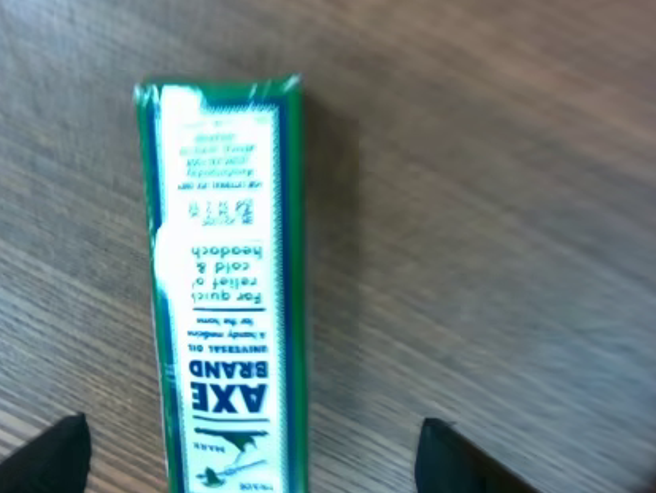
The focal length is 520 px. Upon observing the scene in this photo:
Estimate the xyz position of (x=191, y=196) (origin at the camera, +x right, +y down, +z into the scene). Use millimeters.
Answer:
(-25, -9, 93)

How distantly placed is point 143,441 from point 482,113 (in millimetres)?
120

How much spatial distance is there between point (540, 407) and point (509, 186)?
5.6 cm

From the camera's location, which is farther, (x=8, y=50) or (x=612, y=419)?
(x=612, y=419)

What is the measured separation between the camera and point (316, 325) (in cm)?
13.1

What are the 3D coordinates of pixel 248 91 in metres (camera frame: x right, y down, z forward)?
(-0.014, -0.027, 0.089)

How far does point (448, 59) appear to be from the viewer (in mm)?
120

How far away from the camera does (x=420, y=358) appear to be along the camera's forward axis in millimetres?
133

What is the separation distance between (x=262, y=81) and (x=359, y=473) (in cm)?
10.3

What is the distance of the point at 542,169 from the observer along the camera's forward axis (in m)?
0.125

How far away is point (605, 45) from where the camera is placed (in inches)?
4.74

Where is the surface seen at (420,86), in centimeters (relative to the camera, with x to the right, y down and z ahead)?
(2.0, -3.6, 12.1)

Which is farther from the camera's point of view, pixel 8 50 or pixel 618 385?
pixel 618 385

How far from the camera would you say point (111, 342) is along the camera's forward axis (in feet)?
0.427

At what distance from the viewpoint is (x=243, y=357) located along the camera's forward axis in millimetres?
100

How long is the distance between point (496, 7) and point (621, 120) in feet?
0.122

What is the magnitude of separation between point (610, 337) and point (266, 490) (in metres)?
0.089

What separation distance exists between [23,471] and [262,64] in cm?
9.4

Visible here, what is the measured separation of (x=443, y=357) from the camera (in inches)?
5.24

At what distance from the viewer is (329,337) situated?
13.1 centimetres
